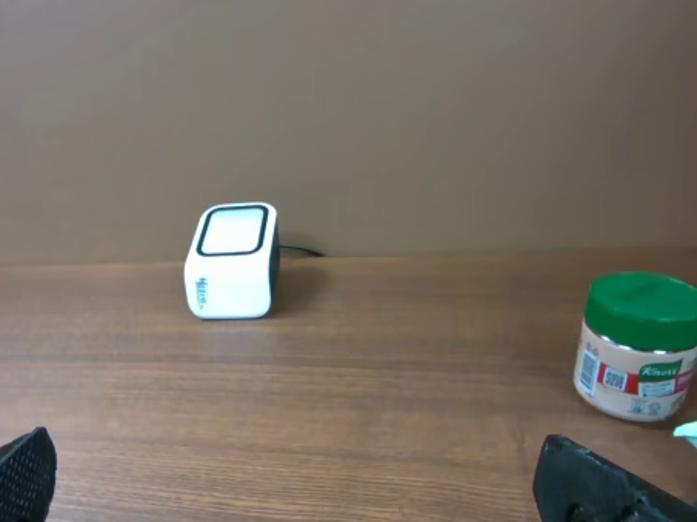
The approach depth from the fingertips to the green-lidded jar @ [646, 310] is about 0.20 meters.
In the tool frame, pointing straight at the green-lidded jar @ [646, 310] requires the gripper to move down.
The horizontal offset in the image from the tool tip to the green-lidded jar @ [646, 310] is 0.22 meters right.
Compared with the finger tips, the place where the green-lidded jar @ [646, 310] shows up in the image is higher.
